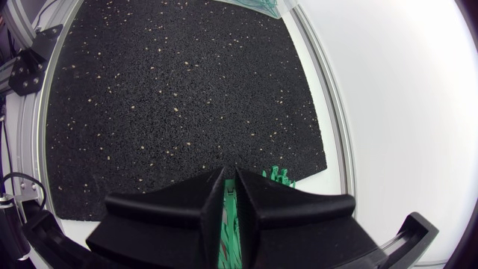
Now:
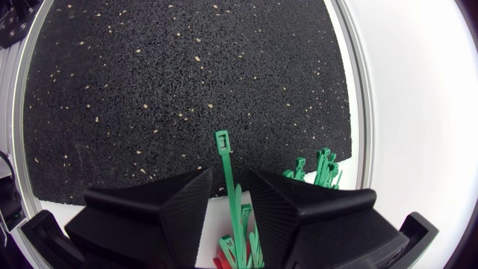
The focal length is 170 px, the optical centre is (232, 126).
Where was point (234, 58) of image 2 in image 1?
[204, 105]
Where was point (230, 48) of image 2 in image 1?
[200, 97]
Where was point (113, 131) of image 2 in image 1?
[121, 166]
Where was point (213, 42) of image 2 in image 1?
[186, 95]
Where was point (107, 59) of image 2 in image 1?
[111, 114]
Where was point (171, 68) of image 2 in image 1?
[157, 118]
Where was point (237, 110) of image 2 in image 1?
[209, 144]
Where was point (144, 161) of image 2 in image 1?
[145, 186]
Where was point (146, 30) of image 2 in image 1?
[137, 90]
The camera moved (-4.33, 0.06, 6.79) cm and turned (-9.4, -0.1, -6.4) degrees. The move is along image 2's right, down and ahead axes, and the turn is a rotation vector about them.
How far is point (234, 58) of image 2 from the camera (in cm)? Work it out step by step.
In image 1: (204, 105)
Lens distortion: small
With the camera's turn undone = (204, 105) rotated by (9.4, 0.1, 6.4) degrees = (207, 73)
Parallax in x = 207 − 234 = -27 px
Pixels from centre = 207 − 232 = -25 px
Depth = (focal length × move right − pixels from centre × move ahead) / parallax = (170 × (-4.33) − (-25) × 6.79) / (-27) = (-736.1 − (-169.75)) / (-27) = -566.35 / (-27) = 21.0 cm
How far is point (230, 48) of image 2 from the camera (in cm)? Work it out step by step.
In image 1: (200, 97)
Lens distortion: too large to triangulate
Estimated depth ≈ 20.4 cm
